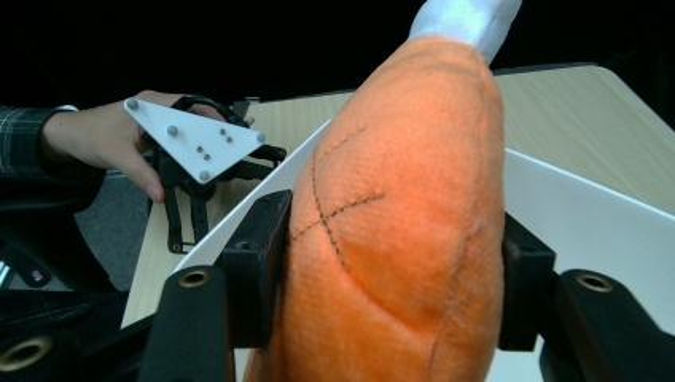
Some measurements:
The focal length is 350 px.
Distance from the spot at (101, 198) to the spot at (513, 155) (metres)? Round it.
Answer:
around 1.37 m
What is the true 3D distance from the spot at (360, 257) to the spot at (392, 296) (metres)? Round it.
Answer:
around 0.01 m
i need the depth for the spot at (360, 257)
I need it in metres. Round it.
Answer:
around 0.07 m
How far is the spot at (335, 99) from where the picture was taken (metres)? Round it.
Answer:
around 0.47 m
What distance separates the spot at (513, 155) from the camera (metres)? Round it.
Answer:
around 0.20 m
